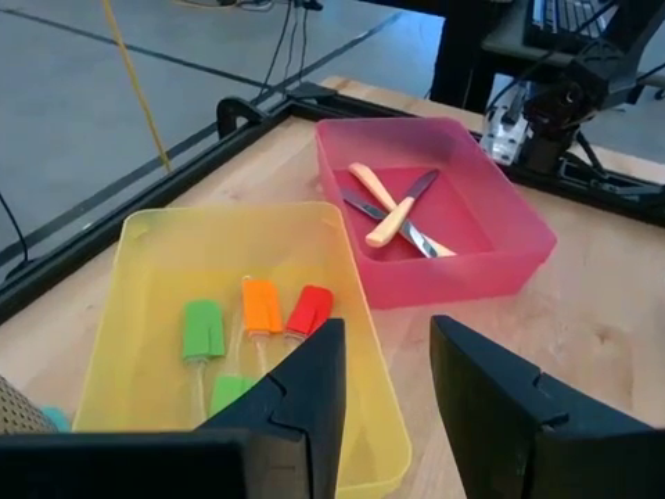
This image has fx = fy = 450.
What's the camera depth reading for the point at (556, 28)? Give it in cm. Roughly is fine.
It's roughly 90 centimetres from the lens.

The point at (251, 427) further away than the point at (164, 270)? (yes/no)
no

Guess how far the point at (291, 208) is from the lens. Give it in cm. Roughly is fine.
It's roughly 43 centimetres from the lens.

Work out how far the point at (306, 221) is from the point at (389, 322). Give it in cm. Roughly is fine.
Around 13 centimetres.

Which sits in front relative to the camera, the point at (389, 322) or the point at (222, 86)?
The point at (389, 322) is closest.

